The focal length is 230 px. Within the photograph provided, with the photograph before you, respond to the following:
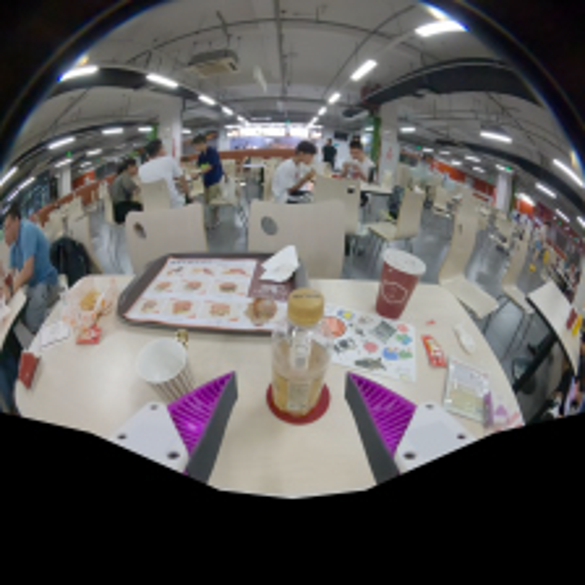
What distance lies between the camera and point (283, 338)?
198mm

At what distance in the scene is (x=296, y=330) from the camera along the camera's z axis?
19.2 centimetres

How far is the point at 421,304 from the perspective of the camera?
1.614 ft

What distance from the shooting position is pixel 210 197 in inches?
102.05

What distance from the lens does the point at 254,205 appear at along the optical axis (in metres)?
0.701

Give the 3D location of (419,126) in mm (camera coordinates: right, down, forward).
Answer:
(3935, -5172, 4831)

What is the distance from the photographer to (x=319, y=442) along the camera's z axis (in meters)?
0.240

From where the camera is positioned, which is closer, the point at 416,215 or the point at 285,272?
the point at 285,272

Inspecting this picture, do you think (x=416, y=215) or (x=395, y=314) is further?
(x=416, y=215)

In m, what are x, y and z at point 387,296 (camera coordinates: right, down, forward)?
(0.183, 0.010, 0.421)

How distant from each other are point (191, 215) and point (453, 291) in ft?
4.535

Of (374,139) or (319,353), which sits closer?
(319,353)

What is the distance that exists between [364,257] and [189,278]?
229.1 centimetres

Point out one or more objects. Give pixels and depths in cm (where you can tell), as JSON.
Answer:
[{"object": "red paper cup", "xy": [398, 283], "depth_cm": 39.2}, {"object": "white cup", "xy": [165, 366], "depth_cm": 28.8}, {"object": "pale table", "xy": [288, 458], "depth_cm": 22.0}, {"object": "seated person", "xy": [27, 252]}, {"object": "tray", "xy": [205, 291], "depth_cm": 47.9}, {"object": "small clear bottle", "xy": [301, 361]}]

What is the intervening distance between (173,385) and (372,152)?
709.3cm

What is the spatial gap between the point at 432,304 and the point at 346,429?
15.57 inches

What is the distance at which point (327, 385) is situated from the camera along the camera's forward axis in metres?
0.316

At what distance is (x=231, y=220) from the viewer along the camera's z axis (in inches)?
135.20
